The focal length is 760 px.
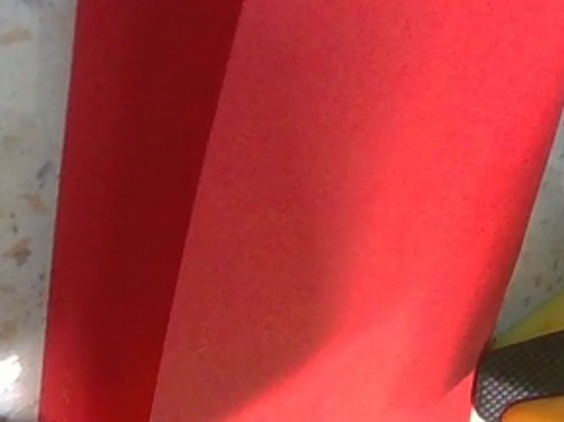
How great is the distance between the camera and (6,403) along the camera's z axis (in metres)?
0.087

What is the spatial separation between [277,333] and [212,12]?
0.044 m

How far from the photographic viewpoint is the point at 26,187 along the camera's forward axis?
8.1cm

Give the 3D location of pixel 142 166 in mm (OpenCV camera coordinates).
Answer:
(-15, -5, 82)

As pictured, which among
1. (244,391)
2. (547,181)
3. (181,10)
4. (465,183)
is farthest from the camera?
(547,181)

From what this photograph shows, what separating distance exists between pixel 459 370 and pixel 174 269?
0.264ft

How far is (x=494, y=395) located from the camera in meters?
0.154

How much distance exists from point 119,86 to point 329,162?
3.1 cm

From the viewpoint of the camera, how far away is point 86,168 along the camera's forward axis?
3.23 inches

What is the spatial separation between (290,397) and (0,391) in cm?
4.1

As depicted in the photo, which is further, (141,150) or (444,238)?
(444,238)

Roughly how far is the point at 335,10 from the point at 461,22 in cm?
2.8

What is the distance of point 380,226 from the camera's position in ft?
0.367

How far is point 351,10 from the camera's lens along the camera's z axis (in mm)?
92

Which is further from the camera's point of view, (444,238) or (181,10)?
(444,238)

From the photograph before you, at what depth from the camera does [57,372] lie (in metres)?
0.088

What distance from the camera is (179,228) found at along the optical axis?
0.085m

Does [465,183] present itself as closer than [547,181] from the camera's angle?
Yes

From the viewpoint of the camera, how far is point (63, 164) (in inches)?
3.25

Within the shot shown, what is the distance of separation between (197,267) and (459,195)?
5.5 centimetres

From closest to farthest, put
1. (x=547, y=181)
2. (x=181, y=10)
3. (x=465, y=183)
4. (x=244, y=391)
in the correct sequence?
(x=181, y=10), (x=244, y=391), (x=465, y=183), (x=547, y=181)

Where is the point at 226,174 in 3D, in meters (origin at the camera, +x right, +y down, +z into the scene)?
(-0.006, -0.004, 0.086)

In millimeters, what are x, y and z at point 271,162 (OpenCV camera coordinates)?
(-1, -6, 91)
